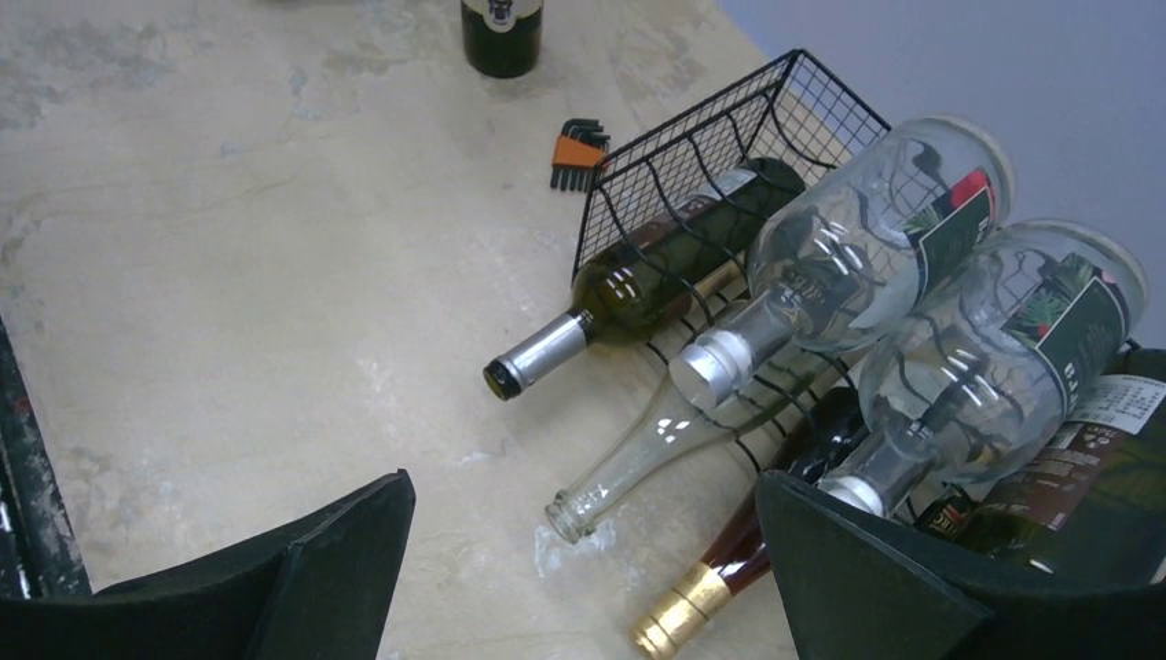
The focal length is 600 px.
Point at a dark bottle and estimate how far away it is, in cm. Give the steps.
Pixel: (495, 37)
Edges: (464, 39), (539, 39)
Size in pixels = 539 - 464 = 75 px
Physical size ≈ 6.9 cm
Depth = focal length * physical size / size in pixels = 600 * 6.9 / 75 = 55.2 cm
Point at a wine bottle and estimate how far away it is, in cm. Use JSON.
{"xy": [828, 433], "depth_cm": 40.1}
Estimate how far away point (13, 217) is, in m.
0.443
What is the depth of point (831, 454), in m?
0.390
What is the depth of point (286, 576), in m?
0.084
